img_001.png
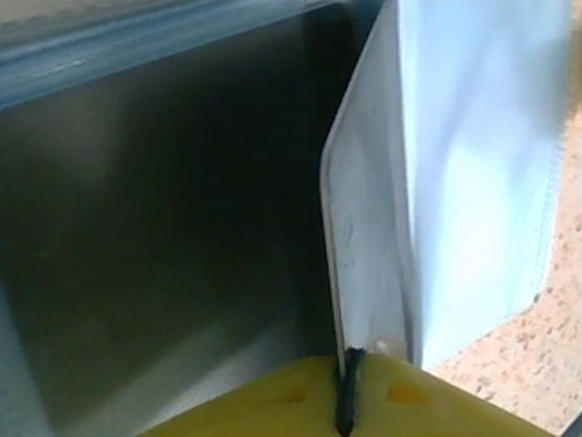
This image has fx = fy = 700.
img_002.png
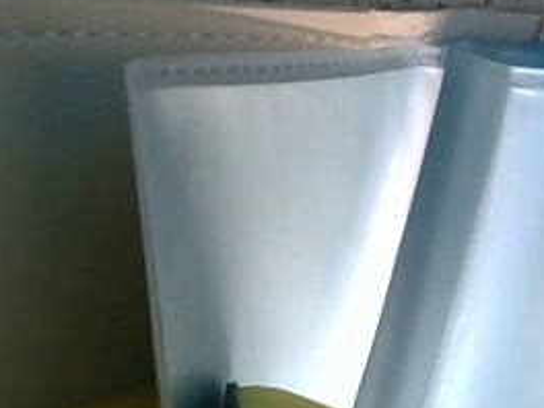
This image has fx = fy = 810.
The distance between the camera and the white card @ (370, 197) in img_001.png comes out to 11.3 centimetres.
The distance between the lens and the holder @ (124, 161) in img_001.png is 9.4 centimetres.
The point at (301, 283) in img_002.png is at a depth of 9.9 centimetres.
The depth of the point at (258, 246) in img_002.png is 8.8 centimetres.
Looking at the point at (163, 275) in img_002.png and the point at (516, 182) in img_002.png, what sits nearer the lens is the point at (163, 275) in img_002.png.
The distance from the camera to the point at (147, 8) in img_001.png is 8.8 centimetres.
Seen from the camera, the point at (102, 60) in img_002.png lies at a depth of 7.3 centimetres.
